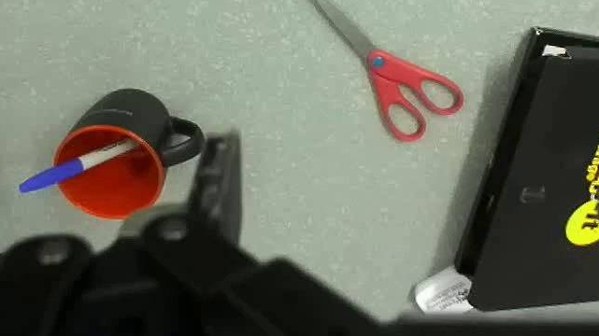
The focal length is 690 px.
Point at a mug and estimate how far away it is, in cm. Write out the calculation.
Pixel: (115, 187)
Edges: (75, 206), (165, 107)
Size in pixels = sqrt((165 - 75)^2 + (206 - 107)^2) = 134 px
Physical size ≈ 10.9 cm
Depth = focal length * physical size / size in pixels = 690 * 10.9 / 134 = 56.1 cm
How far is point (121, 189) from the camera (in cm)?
59.3
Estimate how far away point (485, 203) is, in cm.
62.1
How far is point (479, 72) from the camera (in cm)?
59.4
